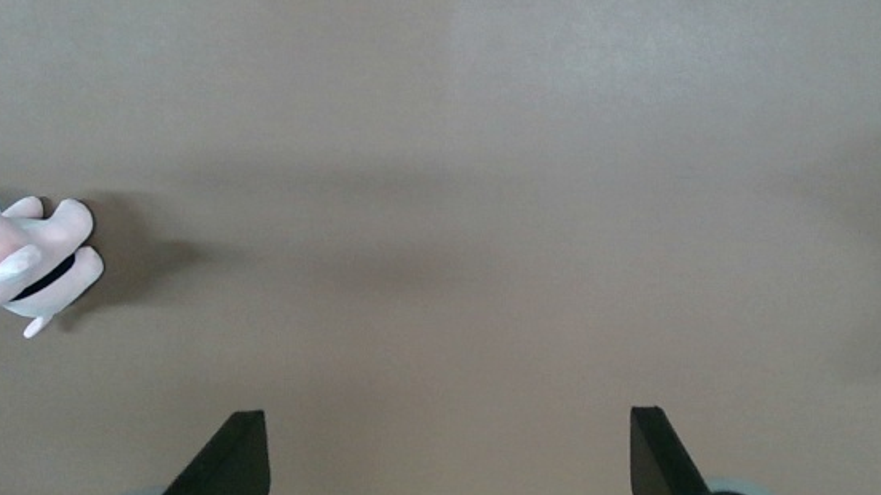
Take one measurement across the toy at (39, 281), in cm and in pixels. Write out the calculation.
Actual span ≈ 13.2 cm
Endpoints: (39, 201), (39, 329)
Apparent span = 329 - 201 = 128 px
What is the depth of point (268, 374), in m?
0.67
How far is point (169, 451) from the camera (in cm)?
68.8
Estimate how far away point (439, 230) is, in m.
0.64
